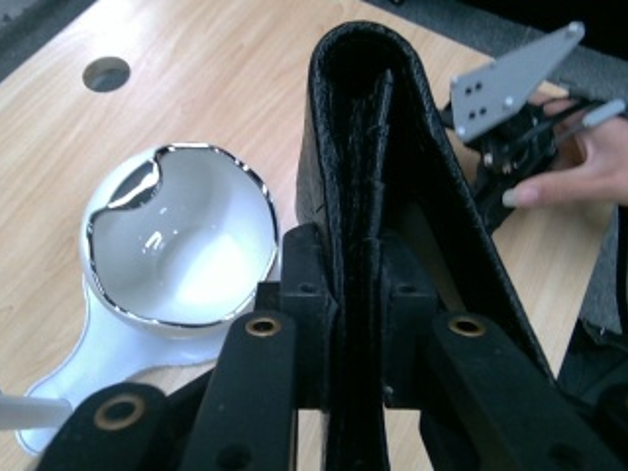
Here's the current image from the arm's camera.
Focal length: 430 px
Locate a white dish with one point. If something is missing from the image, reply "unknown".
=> [177, 240]
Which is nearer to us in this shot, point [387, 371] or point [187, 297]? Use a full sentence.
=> Out of point [387, 371] and point [187, 297], closest to the camera is point [387, 371].
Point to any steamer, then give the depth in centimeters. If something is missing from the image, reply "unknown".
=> unknown
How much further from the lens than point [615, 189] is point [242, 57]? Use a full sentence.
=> Relative to point [615, 189], point [242, 57] is further back by 15.7 centimeters.
